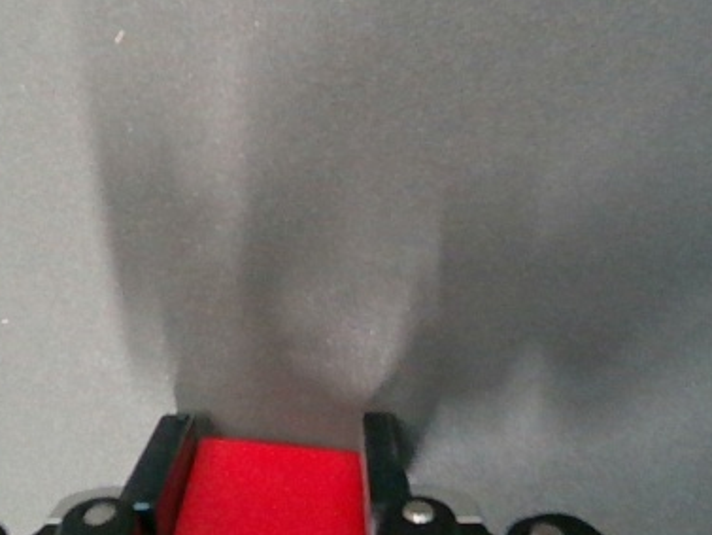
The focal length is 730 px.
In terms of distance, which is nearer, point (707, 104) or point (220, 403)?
point (707, 104)

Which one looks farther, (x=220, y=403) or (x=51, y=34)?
(x=220, y=403)

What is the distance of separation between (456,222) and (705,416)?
64 mm

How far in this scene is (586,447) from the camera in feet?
0.510

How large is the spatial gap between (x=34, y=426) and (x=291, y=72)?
0.098m

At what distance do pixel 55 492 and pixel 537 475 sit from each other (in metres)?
0.108

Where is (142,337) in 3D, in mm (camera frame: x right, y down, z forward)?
(-45, 15, 154)

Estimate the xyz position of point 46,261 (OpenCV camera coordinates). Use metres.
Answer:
(-0.065, -0.001, 0.150)

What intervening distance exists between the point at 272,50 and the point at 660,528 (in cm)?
12.6

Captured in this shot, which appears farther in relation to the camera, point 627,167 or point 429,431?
point 429,431

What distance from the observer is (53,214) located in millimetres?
146

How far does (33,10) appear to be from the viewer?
0.437 feet

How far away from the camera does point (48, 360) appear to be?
158mm

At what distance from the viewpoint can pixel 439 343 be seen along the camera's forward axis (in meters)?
0.150

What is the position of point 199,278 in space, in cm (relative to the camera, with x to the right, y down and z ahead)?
(-3.2, 0.2, 14.9)

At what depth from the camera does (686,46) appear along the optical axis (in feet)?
0.422

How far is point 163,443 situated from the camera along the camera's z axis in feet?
0.479

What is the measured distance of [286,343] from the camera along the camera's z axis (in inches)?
6.00

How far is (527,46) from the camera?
0.130 meters

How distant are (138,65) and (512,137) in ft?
0.236

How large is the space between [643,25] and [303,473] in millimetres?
105
